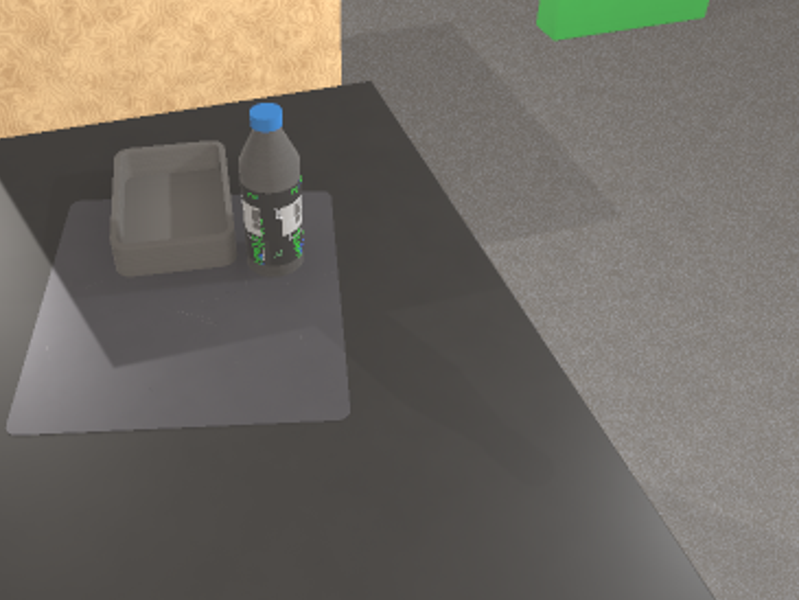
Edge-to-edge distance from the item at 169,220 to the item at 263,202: 0.4 in
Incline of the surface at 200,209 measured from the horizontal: 0°
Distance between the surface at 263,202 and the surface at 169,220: 6.8 in
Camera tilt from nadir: 47°
